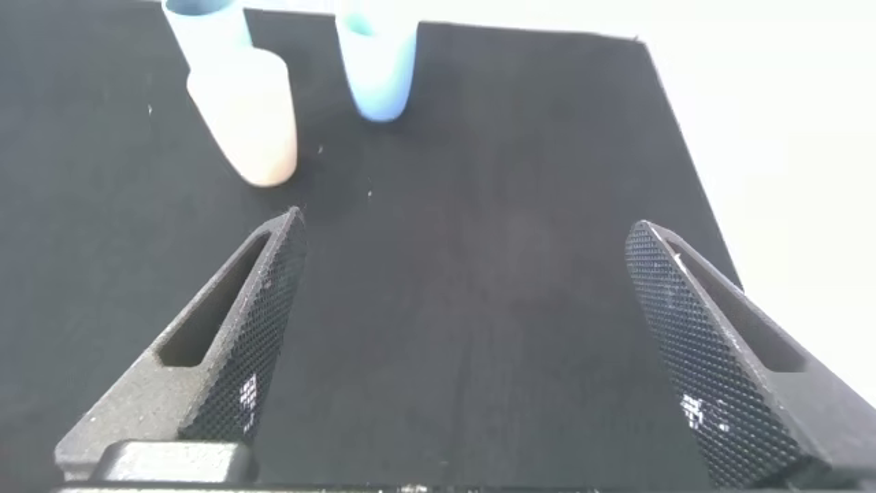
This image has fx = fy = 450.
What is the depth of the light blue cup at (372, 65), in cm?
45.0
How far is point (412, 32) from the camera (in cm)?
41.5
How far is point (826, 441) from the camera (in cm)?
6.6
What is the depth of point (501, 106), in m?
0.52
